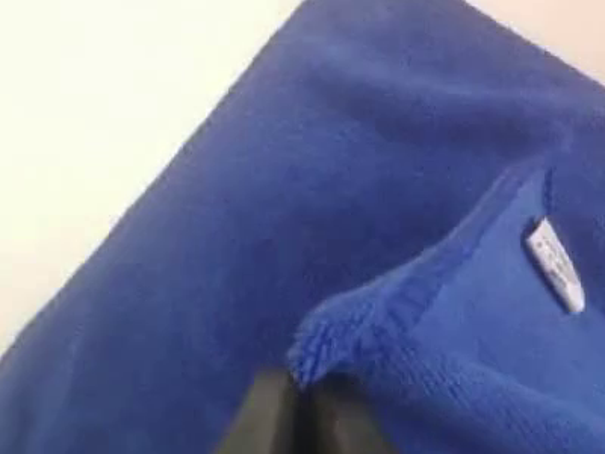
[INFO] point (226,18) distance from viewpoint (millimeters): 289
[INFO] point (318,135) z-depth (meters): 0.256
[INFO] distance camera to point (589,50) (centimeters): 25.3
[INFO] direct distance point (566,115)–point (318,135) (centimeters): 8.1
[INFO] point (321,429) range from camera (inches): 3.8
